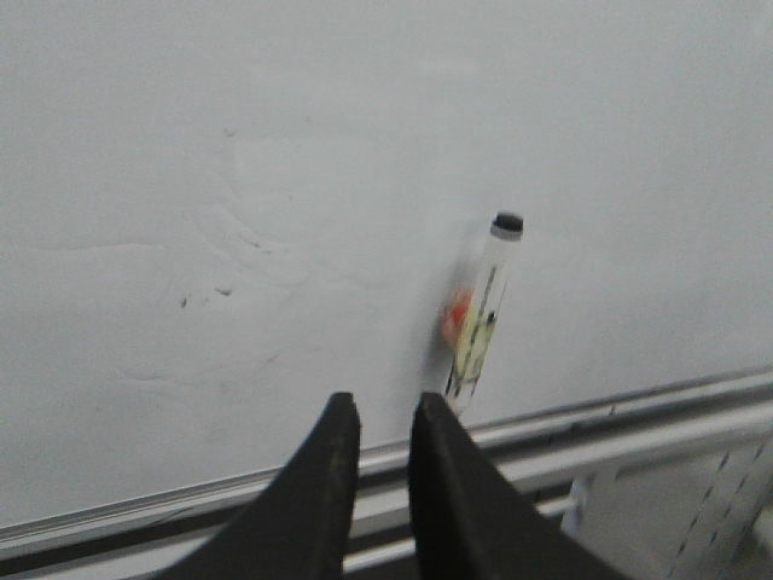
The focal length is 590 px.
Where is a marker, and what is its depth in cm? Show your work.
Pixel: (481, 314)
Endpoints: (468, 308), (497, 317)
Size in the image = √((497 - 468)² + (317 - 308)²) = 30 px
True size ≈ 1.5 cm
Depth = focal length · true size / size in the image = 590 · 1.5 / 30 = 29.5 cm
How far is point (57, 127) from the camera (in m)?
0.211
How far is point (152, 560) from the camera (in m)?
0.331
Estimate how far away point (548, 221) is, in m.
0.304
